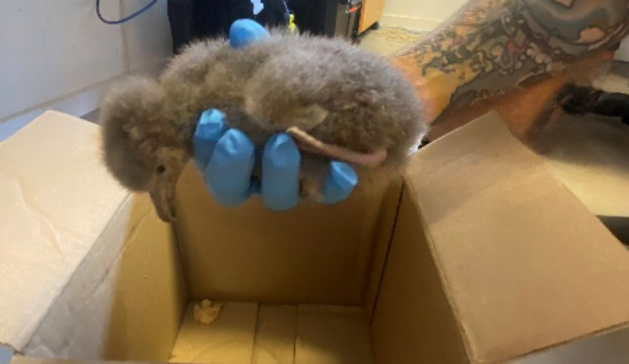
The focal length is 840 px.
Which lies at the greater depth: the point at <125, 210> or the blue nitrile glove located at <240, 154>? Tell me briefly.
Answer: The point at <125, 210> is further away.
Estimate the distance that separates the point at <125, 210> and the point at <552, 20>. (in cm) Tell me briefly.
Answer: The distance is about 39.3 cm.
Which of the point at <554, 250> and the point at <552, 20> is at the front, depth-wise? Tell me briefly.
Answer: The point at <554, 250> is closer.
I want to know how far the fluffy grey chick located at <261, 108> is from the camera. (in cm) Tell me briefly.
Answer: 48.5 cm, roughly.
